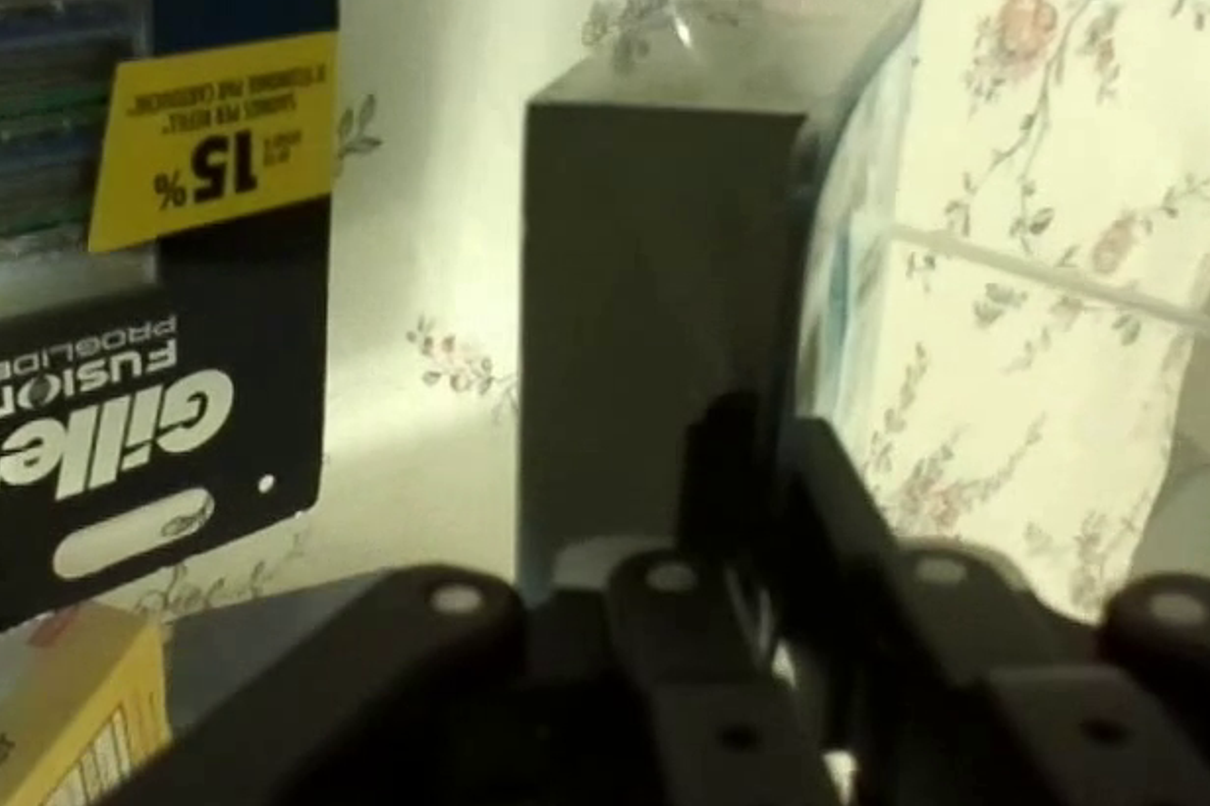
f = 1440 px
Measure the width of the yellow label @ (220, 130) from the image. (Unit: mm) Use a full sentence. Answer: The real-world width of the yellow label @ (220, 130) is close to 28 millimeters.
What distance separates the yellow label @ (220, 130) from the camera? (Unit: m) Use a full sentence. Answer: From the lens, the yellow label @ (220, 130) is about 0.231 meters away.
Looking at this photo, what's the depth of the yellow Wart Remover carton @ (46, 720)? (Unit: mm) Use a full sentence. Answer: The yellow Wart Remover carton @ (46, 720) has a depth from the camera of 244 millimeters.
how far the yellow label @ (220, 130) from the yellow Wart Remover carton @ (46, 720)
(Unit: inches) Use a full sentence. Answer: Between the yellow label @ (220, 130) and the yellow Wart Remover carton @ (46, 720), the distance is 4.1 inches.
